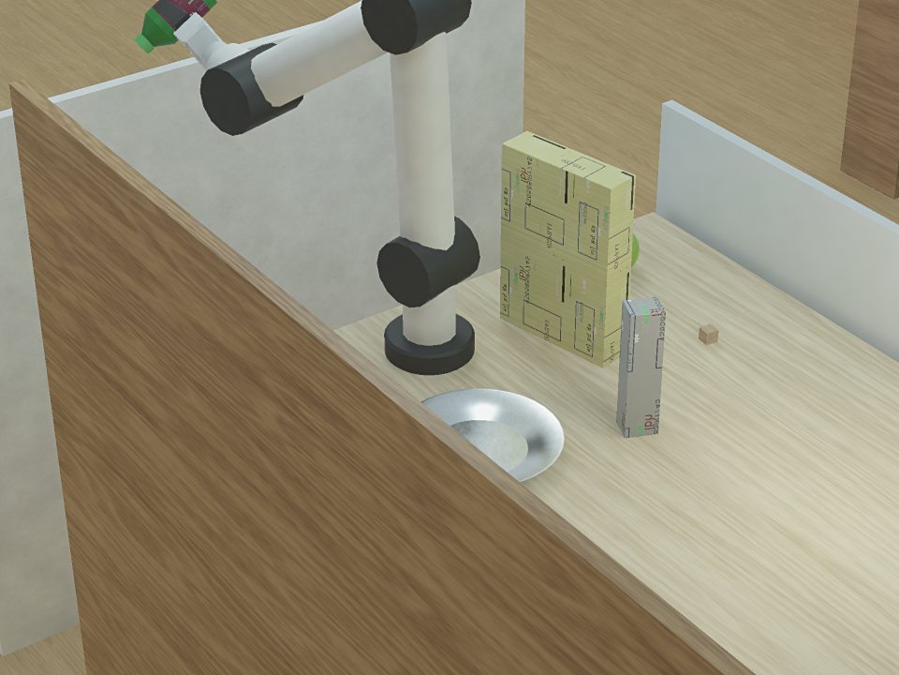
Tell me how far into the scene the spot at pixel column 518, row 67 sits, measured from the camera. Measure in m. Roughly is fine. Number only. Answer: 3.4
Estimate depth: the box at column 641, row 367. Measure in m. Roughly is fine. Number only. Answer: 2.7
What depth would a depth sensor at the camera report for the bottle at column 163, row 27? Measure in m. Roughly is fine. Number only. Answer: 2.9
